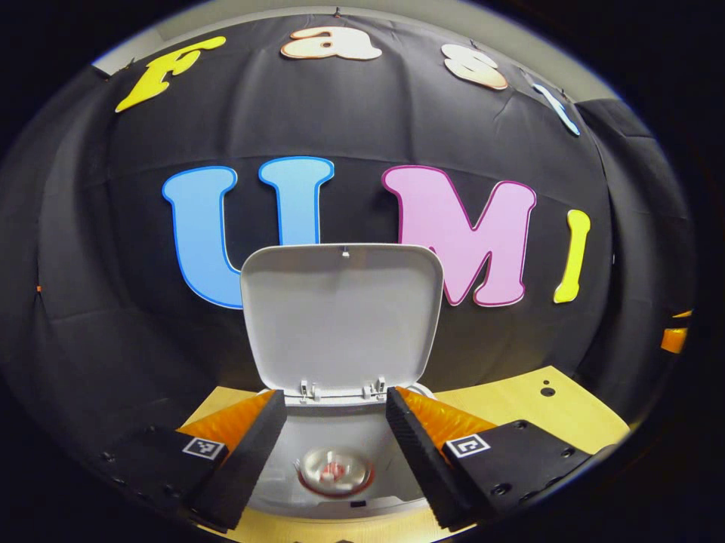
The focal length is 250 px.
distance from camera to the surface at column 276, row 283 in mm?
204
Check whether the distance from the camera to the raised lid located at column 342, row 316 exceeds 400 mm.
no
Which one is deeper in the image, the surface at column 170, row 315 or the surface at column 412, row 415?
surface at column 170, row 315
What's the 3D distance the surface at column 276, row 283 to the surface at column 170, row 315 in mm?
408
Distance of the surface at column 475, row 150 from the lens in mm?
392
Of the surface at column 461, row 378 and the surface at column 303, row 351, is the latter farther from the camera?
no
